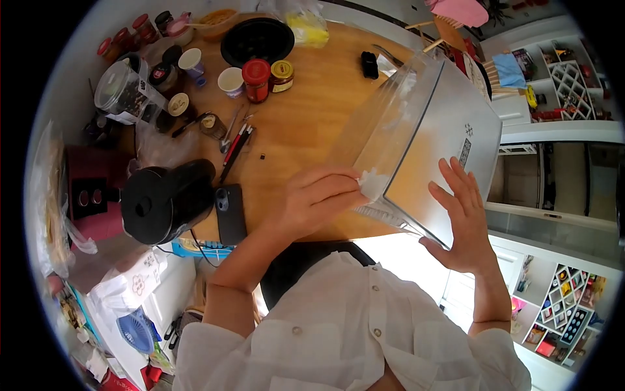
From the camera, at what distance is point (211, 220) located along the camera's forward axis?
48.1cm

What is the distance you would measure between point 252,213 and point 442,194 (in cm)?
47.1

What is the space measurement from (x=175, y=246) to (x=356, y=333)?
82.2 centimetres

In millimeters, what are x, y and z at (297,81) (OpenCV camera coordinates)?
(-93, -352, 517)

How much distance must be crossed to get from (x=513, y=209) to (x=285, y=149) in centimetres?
251.6

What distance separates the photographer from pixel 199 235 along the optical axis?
474 millimetres

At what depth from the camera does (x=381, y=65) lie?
0.596m

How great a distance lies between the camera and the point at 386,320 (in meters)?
0.210

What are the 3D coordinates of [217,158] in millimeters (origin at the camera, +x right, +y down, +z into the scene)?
(-304, -115, 480)

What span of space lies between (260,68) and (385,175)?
1.170 feet

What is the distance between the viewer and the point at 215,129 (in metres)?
0.407

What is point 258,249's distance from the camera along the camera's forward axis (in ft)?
0.881

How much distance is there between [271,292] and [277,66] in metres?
0.590

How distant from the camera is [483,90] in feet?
4.243

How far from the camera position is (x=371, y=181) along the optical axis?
21.7 cm

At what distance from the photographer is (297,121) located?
52.6 centimetres

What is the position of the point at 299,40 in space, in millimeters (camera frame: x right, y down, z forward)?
(-86, -474, 449)
